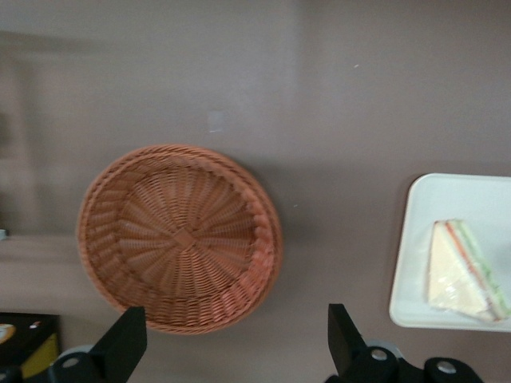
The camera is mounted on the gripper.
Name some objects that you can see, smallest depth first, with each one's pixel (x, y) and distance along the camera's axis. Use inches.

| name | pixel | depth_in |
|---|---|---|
| black and yellow box | [30, 342] | 18.9 |
| white rectangular tray | [485, 202] | 19.2 |
| round wicker basket | [185, 234] | 19.5 |

